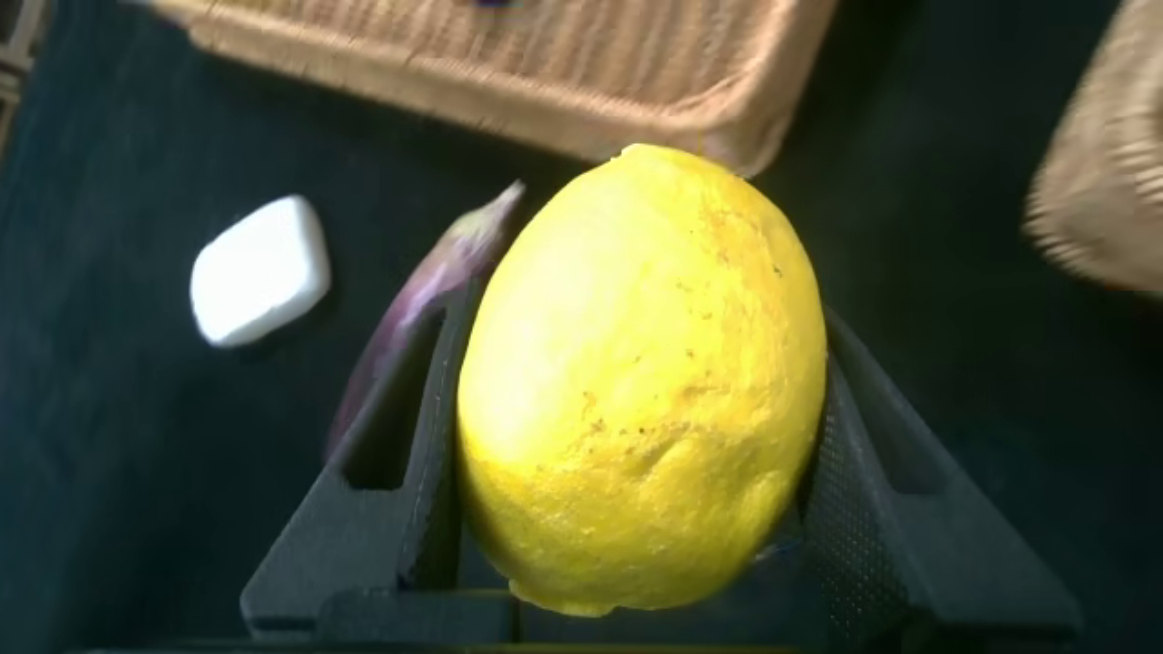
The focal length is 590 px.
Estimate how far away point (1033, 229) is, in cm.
20.8
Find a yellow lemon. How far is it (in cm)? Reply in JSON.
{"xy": [635, 371], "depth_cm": 9.1}
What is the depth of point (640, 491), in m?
0.092
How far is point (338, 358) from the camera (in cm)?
32.4
